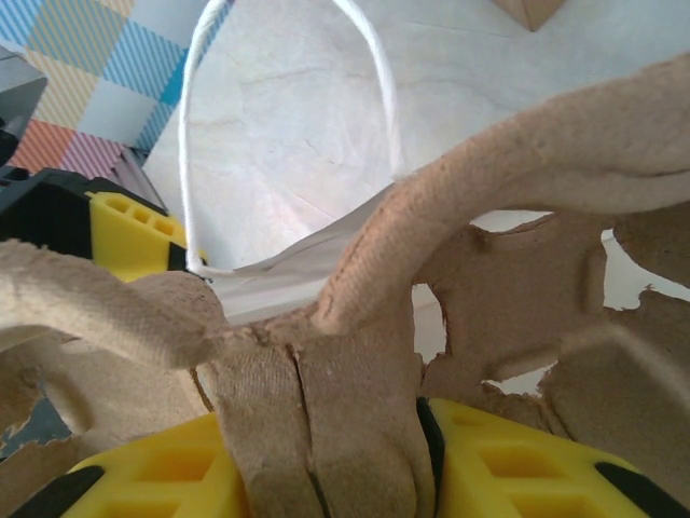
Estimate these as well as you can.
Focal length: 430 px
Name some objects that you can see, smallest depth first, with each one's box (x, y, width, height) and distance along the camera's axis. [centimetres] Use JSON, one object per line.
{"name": "white paper bag", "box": [146, 0, 544, 323], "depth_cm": 47.7}
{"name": "colorful checkered cloth", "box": [0, 0, 206, 177], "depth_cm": 56.7}

